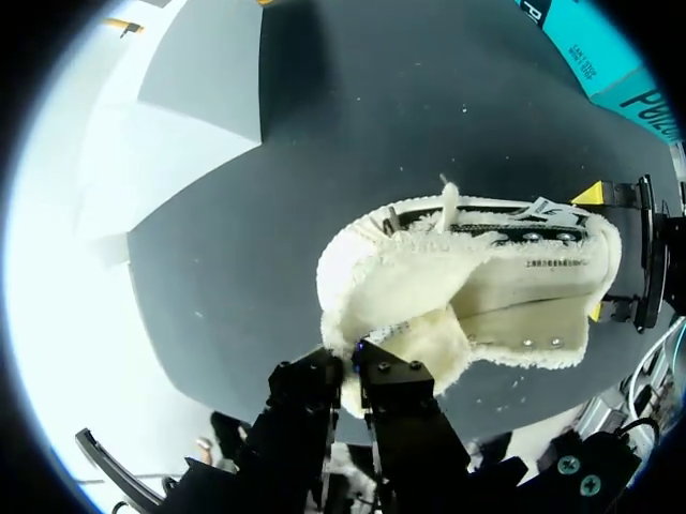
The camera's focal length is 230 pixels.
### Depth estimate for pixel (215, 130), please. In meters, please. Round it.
0.17 m

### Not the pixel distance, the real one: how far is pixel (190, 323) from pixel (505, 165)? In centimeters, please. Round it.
42 cm

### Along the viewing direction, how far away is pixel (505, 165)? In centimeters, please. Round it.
14 cm

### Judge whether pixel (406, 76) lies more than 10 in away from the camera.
nope

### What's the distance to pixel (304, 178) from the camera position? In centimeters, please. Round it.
19 cm

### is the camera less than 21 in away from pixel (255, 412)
yep

